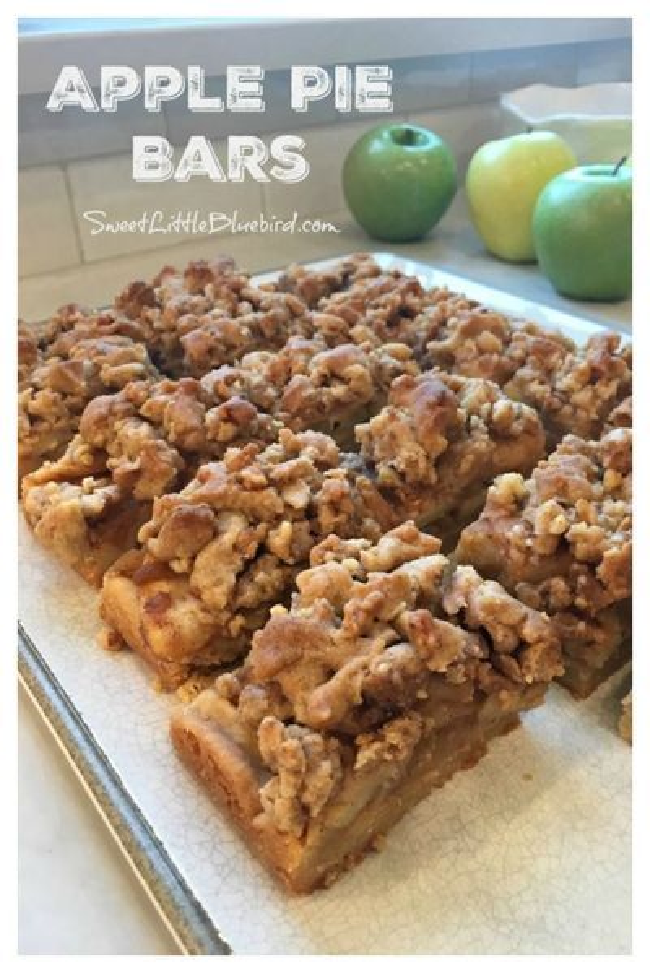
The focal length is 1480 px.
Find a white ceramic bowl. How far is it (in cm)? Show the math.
Location: (577, 117)
Endpoints: (501, 101), (631, 129)
Size in pixels = sqrt((631 - 501)**2 + (129 - 101)**2) = 133 px
True size ~ 9.1 cm
Depth = focal length * true size / size in pixels = 1480 * 9.1 / 133 = 101.3 cm
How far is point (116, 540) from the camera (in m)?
0.585
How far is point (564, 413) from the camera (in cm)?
62.2
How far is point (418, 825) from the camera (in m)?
0.482
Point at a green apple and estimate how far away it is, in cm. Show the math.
Location: (587, 233)
Endpoints: (587, 166), (587, 298)
Size in pixels = 298 - 166 = 132 px
True size ~ 7.4 cm
Depth = focal length * true size / size in pixels = 1480 * 7.4 / 132 = 83.0 cm
